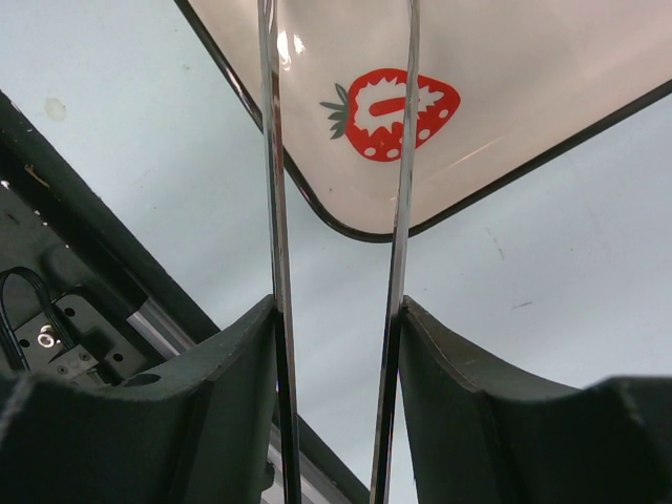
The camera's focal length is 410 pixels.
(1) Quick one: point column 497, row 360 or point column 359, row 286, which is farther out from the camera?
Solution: Point column 359, row 286.
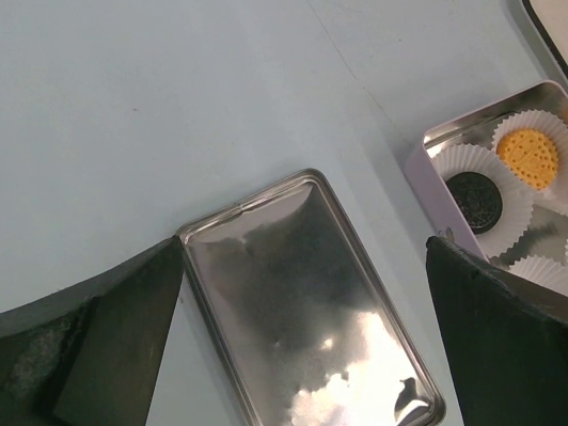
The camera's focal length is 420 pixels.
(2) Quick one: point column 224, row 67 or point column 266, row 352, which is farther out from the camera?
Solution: Point column 224, row 67.
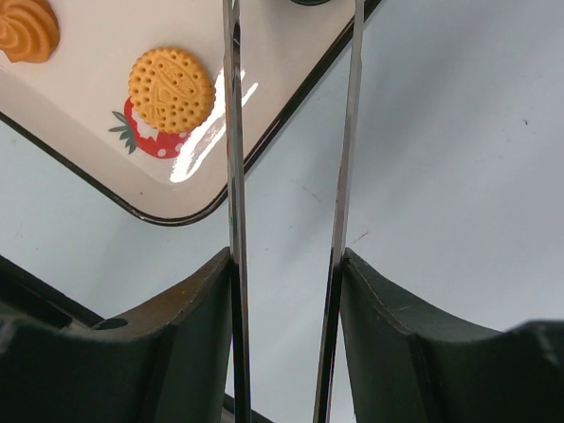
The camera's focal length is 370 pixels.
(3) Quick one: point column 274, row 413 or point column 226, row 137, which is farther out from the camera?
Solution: Point column 274, row 413.
